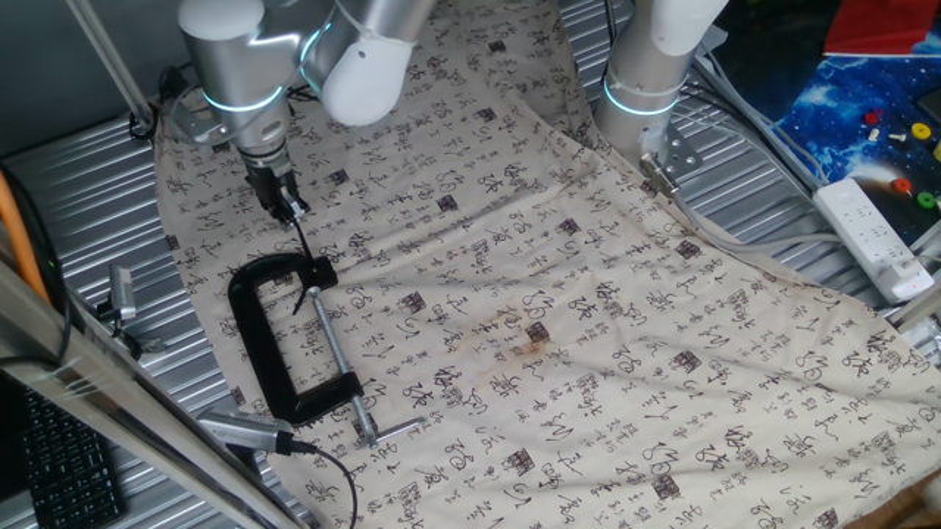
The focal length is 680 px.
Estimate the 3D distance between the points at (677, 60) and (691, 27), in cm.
6.6
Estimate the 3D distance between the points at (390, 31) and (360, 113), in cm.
10.8
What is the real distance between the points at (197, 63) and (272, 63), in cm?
8.6
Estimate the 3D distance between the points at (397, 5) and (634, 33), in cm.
42.4
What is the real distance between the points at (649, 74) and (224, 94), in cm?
60.9
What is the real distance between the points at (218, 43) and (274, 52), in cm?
6.2
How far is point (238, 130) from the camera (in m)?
0.879
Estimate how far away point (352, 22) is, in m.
0.737
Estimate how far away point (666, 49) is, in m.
0.977
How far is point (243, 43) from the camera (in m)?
0.768
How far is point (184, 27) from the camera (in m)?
0.752
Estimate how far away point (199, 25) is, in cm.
73.9
